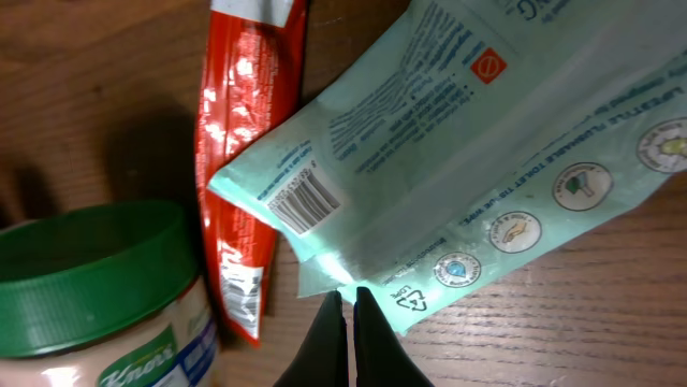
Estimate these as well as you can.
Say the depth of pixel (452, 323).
Its depth is about 4.8 inches.

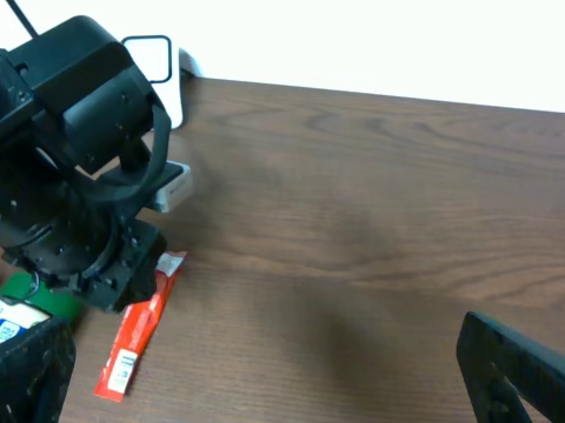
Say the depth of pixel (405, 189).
Its depth is about 19.5 inches.

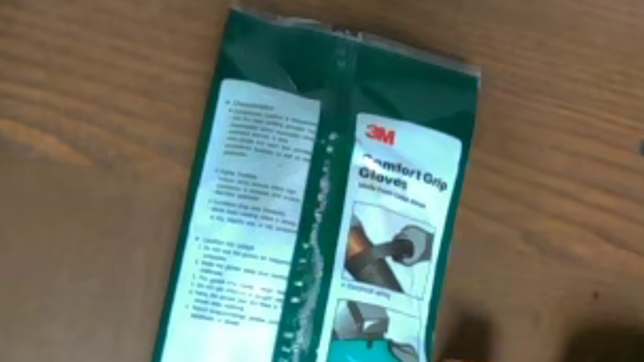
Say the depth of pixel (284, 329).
Its depth is about 12.4 inches.

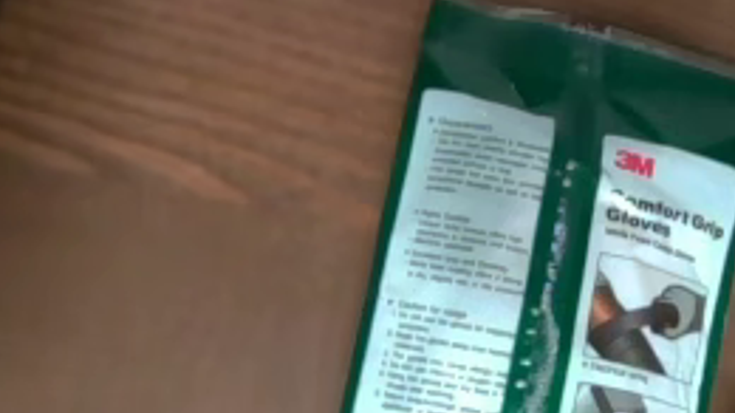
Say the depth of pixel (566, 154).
Its depth is about 13.1 inches.

